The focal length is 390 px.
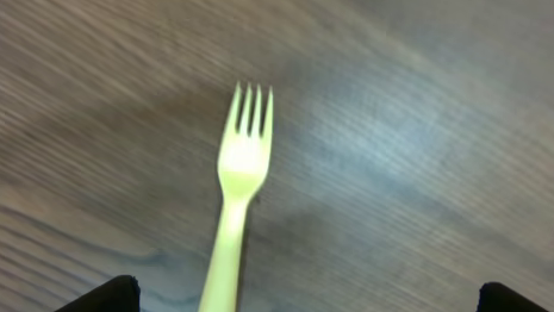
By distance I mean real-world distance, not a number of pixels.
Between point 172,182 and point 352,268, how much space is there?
10.6cm

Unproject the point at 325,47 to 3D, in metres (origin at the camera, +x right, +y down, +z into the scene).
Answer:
(0.026, -0.058, 0.206)

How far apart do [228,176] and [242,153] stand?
1.4 centimetres

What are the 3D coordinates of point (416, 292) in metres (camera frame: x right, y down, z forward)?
(0.077, 0.076, 0.207)

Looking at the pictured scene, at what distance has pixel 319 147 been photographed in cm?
20.6

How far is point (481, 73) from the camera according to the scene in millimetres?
205

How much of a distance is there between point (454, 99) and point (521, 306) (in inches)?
6.07

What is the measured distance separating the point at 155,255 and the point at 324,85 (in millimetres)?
126

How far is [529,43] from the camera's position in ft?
0.673

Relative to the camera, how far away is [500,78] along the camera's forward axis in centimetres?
20.5

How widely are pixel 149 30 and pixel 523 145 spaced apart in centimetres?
21.3

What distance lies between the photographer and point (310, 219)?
207 mm

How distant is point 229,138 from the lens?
204mm

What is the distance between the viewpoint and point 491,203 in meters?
0.206

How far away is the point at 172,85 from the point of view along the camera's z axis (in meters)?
0.206

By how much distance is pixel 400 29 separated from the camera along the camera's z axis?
20.5 centimetres

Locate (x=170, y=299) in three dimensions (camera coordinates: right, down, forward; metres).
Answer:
(-0.055, 0.075, 0.208)

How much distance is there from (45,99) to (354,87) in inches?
6.25
